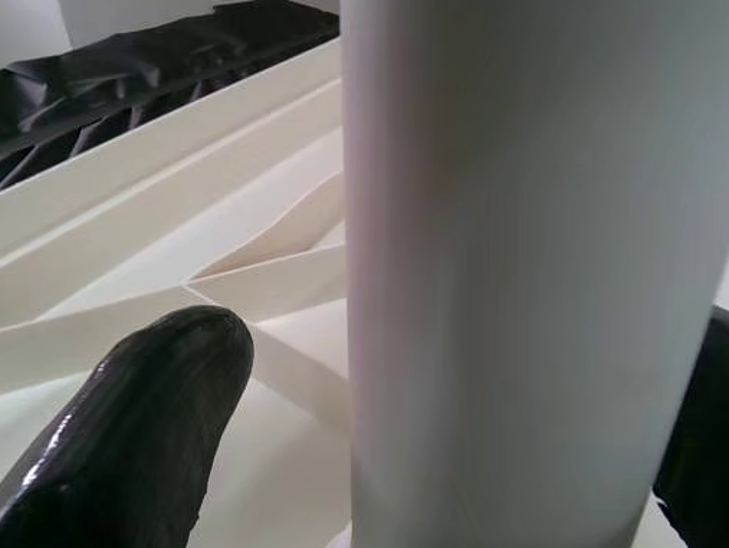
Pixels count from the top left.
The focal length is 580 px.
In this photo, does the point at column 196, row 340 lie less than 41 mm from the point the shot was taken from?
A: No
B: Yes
A: No
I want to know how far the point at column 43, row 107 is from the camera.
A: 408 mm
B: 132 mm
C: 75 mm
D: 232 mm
A: 408 mm
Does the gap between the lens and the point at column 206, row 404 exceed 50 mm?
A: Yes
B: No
A: Yes
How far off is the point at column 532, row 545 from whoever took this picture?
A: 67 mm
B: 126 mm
A: 67 mm
